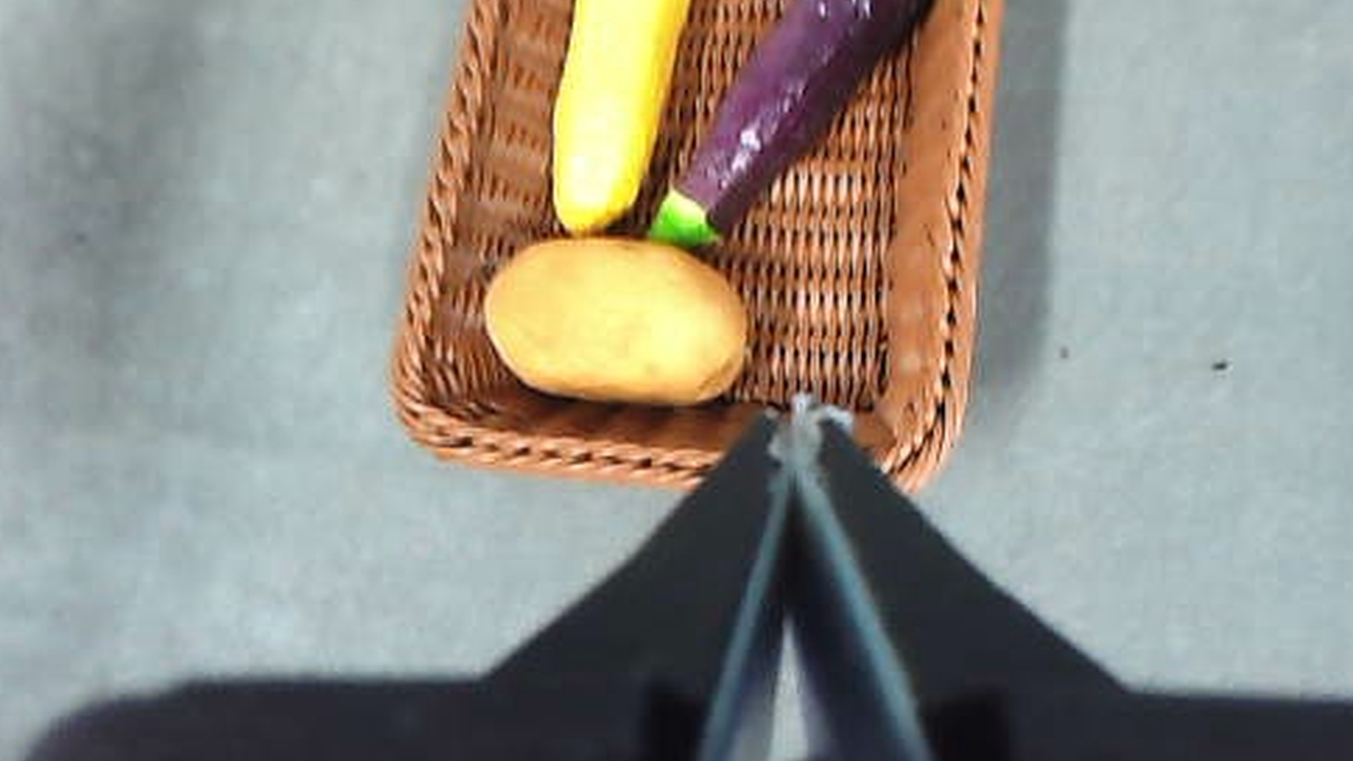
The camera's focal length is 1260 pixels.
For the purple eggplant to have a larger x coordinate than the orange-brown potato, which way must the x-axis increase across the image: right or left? right
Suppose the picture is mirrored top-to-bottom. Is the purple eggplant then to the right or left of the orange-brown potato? right
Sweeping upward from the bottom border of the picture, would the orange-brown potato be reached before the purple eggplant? yes
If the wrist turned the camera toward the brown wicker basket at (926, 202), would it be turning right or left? right
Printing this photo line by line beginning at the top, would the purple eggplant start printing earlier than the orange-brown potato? yes
